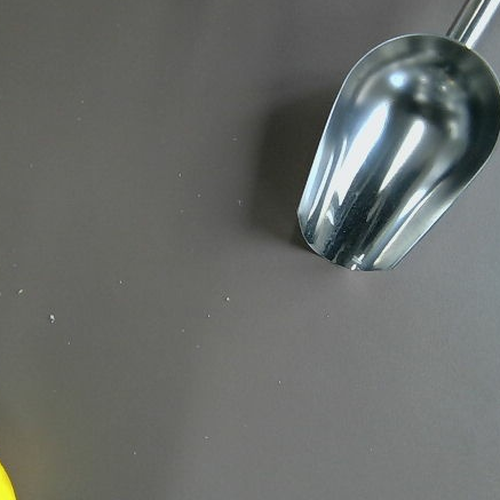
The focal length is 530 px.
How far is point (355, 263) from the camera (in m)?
0.330
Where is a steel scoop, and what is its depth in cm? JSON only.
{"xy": [413, 125], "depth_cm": 33.4}
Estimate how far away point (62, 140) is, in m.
0.356
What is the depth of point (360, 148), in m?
0.330
